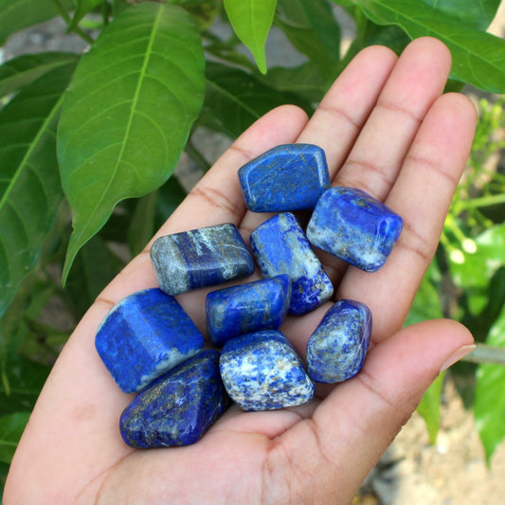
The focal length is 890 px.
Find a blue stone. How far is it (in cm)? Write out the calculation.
Pixel: (176, 405)
Edges: (126, 442), (219, 373)
Size in the image = √((219 - 126)² + (442 - 373)²) = 116 px
True size ≈ 3.3 cm
Distance from the camera = focal length · true size / size in the image = 890 · 3.3 / 116 = 25.3 cm
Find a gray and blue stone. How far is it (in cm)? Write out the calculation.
Pixel: (146, 338)
Edges: (105, 365), (185, 313)
Size in the image = √((185 - 105)² + (365 - 313)²) = 95 px
True size ≈ 2.9 cm
Distance from the camera = focal length · true size / size in the image = 890 · 2.9 / 95 = 27.2 cm
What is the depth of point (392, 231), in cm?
26.7
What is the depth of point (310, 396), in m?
0.253
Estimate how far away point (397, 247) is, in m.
0.274
